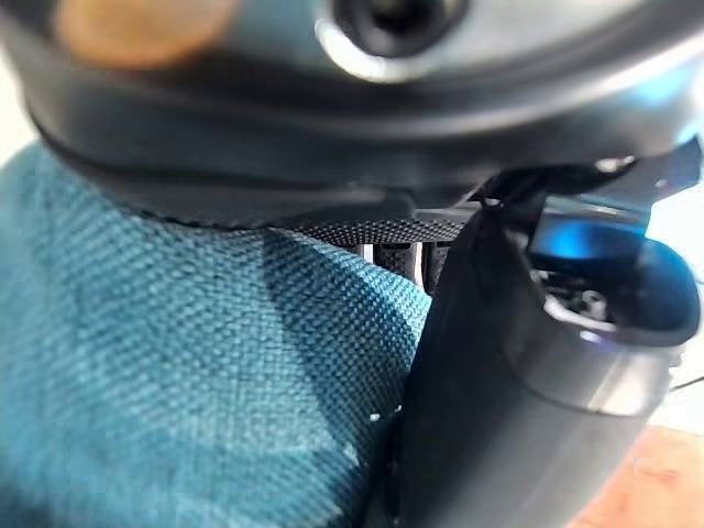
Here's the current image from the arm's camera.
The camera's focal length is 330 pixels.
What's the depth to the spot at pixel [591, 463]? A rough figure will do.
0.06 meters
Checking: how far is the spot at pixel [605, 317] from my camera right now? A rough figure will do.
0.06 meters
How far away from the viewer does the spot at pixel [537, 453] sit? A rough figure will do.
0.06 meters
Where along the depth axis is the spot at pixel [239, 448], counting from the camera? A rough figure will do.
0.07 meters
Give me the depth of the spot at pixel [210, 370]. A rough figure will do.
0.07 meters
